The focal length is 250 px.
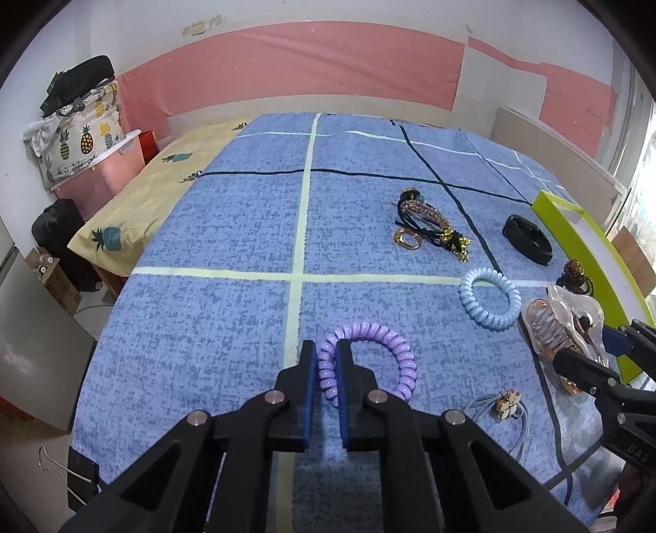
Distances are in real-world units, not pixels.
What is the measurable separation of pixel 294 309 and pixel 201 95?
5.191 ft

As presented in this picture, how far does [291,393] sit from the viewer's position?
0.082 metres

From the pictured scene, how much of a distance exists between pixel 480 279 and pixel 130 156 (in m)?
1.424

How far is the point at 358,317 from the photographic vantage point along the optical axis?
0.142 meters

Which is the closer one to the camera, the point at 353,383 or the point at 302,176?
the point at 353,383

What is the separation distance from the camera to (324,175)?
0.833ft

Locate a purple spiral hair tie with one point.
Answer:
[394, 349]

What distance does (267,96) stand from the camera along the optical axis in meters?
1.087

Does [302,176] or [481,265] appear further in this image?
[302,176]

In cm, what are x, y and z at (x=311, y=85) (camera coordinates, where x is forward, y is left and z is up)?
(104.2, 6.8, 104.8)

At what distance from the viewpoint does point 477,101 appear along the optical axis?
0.977 m

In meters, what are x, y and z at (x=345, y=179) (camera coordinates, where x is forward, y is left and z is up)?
(0.250, -0.022, 0.108)

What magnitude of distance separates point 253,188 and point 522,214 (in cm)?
32.7

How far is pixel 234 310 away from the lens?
5.59 inches

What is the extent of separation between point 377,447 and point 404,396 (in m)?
0.051

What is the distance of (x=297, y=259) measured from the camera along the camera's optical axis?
0.171 meters

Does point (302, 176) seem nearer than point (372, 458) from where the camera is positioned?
No

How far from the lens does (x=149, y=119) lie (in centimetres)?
108.9
